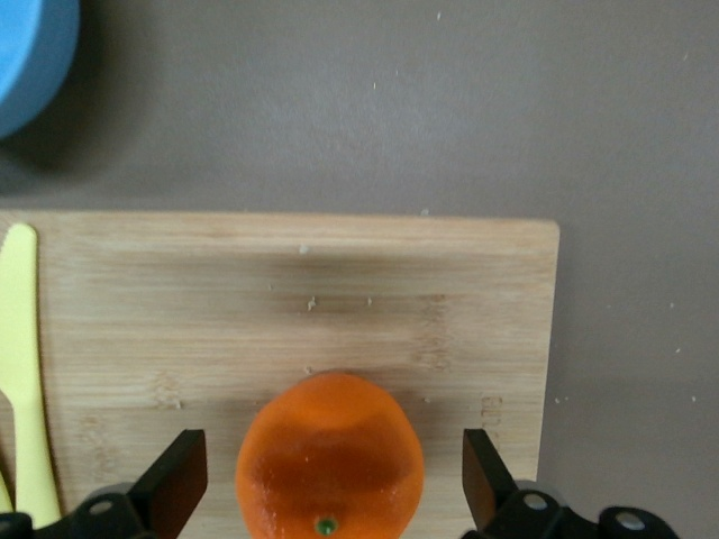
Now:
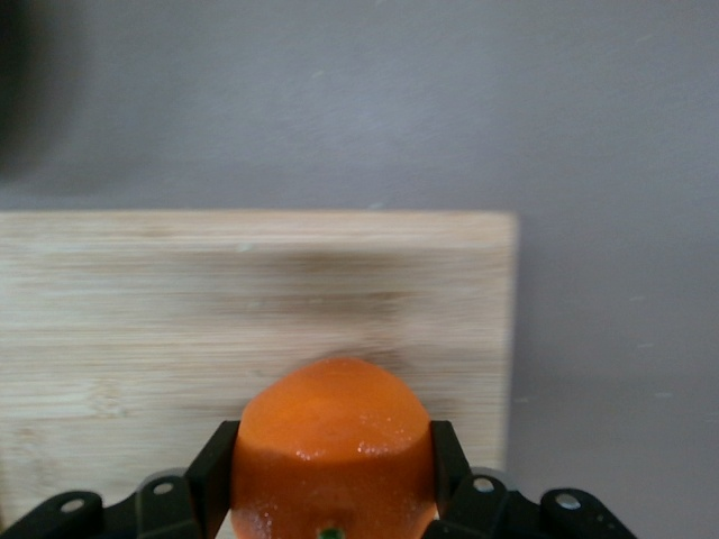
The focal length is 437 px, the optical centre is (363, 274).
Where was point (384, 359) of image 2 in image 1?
[432, 359]
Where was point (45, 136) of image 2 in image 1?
[117, 141]
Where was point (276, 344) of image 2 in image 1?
[330, 342]
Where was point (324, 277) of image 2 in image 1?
[377, 279]
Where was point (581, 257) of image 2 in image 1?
[620, 265]
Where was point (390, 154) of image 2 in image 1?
[441, 163]
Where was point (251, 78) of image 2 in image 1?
[312, 88]
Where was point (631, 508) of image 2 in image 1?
[663, 509]
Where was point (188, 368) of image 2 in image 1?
[245, 363]
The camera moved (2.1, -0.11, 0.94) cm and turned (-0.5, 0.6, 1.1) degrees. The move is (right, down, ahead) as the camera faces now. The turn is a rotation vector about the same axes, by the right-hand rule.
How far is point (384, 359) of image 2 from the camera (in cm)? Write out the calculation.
Same point in image 1: (432, 359)
Lens distortion: small
Corrected for the turn = (432, 359) rotated by (0.5, -0.6, -1.1) degrees = (429, 354)
Disparity in x = 429 - 384 = 45 px
Pixels from centre = 429 - 363 = 66 px
Depth = (focal length * move right - pixels from centre * move ahead) / disparity = (437 * 2.1 - 66 * 0.94) / 45 = (917.7 - 62.04) / 45 = 855.66 / 45 = 19.0 cm
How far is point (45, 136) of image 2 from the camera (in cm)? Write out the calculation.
Same point in image 1: (117, 141)
Lens distortion: small
Corrected for the turn = (117, 141) rotated by (0.5, -0.6, -1.1) degrees = (108, 141)
Disparity in x = 108 - 45 = 63 px
Pixels from centre = 108 - 363 = -255 px
Depth = (focal length * move right - pixels from centre * move ahead) / disparity = (437 * 2.1 - (-255) * 0.94) / 63 = (917.7 - (-239.7)) / 63 = 1157.4 / 63 = 18.4 cm
